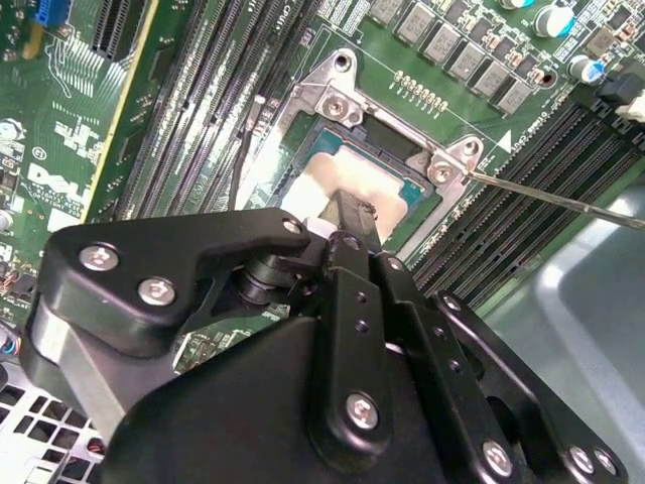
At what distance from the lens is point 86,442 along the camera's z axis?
239 millimetres

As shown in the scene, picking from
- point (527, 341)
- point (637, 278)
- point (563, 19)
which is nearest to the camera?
point (563, 19)

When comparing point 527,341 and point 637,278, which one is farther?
point 527,341

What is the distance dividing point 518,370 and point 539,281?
0.297 feet

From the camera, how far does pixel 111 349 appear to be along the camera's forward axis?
0.220 feet

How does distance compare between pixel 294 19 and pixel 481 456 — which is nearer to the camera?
pixel 481 456

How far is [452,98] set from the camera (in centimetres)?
14.1

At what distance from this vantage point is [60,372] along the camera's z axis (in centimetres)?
7.3

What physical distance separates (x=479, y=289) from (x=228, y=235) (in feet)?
0.437

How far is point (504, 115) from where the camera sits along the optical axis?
0.144 metres

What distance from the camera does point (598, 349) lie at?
143mm

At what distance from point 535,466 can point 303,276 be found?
2.72 inches

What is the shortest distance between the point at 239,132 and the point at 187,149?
0.021m

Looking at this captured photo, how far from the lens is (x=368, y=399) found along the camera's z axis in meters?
0.065

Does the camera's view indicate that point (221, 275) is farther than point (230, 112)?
No

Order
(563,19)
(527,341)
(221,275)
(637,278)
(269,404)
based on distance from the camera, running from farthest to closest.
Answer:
1. (527,341)
2. (637,278)
3. (563,19)
4. (221,275)
5. (269,404)

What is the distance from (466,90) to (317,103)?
0.052 metres

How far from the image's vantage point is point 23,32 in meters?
0.119

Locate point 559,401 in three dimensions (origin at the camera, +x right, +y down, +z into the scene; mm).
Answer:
(58, 39, 95)

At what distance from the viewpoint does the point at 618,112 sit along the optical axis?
0.431 feet

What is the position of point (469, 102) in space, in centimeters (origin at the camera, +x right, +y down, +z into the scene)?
(5.3, -4.9, 14.2)

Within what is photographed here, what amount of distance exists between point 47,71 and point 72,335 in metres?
0.118

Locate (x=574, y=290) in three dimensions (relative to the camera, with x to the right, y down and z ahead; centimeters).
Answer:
(10.4, 2.1, 16.2)
